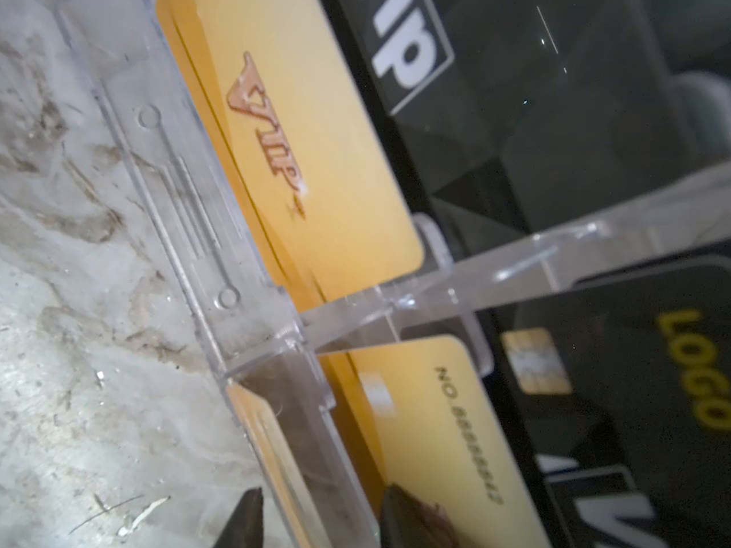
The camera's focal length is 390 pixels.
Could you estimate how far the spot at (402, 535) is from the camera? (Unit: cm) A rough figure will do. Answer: About 8 cm from the camera.
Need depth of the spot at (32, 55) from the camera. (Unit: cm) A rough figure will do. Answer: Its depth is about 12 cm.
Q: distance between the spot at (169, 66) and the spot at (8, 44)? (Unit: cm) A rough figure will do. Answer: That's roughly 5 cm.
